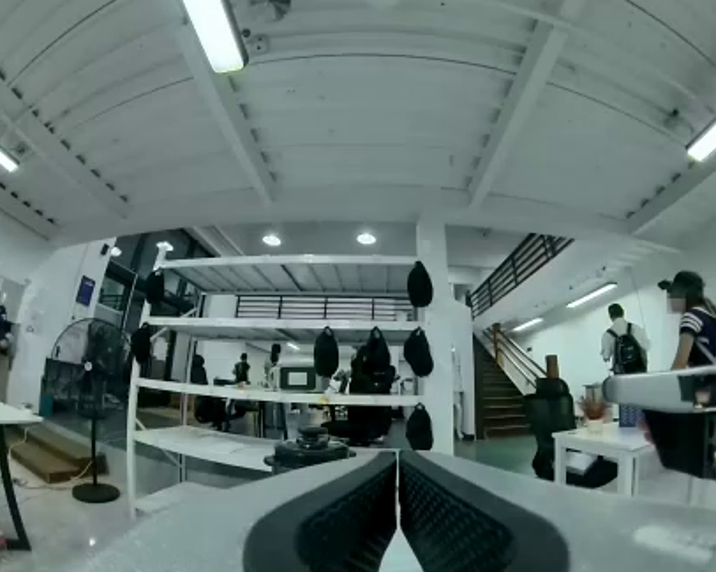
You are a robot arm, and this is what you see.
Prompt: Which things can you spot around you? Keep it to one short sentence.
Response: I can see white shelves, black bags, a standing fan, a staircase, a white table, chairs and some people.

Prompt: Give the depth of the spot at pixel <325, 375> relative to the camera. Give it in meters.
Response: 1.42

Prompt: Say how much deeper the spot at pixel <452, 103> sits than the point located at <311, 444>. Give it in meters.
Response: 0.88

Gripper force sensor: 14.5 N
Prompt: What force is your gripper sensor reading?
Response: 14.5 N

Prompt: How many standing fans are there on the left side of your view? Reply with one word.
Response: One

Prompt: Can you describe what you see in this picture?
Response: It's a wide-angle view of a bright indoor workspace with a white shelving unit hung with black bags, a staircase behind it, and people on the right.

